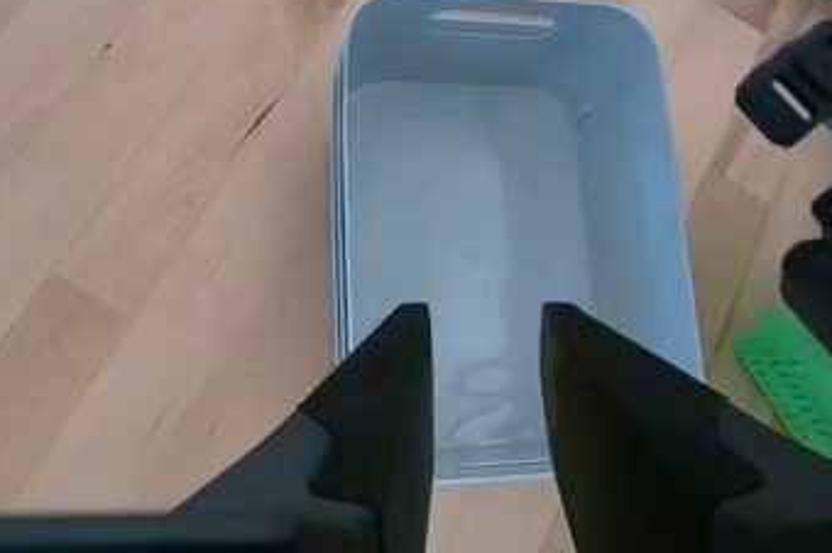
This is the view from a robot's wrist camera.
Q1. How far is the grey basket @ (510, 236) in front of your fingers, counting only the gripper's forward direction? No need to be exact.
A1. ~30 cm

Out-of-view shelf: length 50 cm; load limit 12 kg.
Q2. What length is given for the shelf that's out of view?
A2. The shelf's length is given as 50 cm.

Q3. How far to the side of the end effector does the grey basket @ (510, 236) lie? No need to be exact.
A3. Right 3 cm

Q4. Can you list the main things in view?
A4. Plastic bin, wooden surface, black gripper jaws, green perforated object, black objects

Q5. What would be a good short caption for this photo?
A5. Gripper over an empty plastic bin

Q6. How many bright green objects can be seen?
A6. There is one bright green object.

